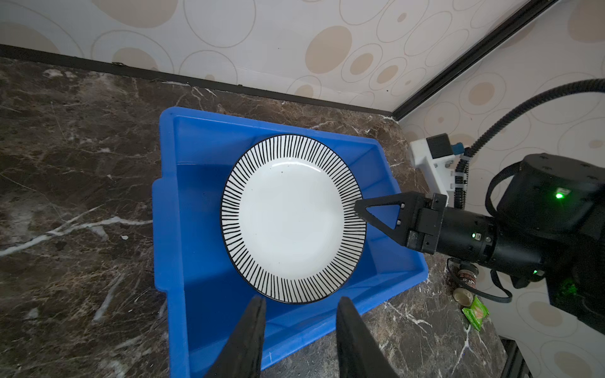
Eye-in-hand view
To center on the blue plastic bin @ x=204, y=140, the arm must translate left.
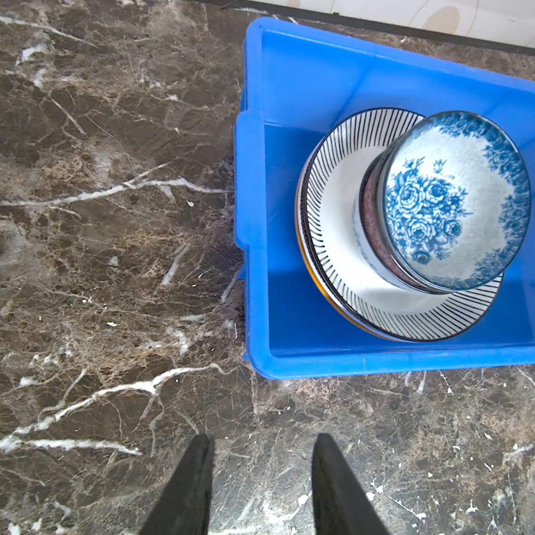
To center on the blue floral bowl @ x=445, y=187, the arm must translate right.
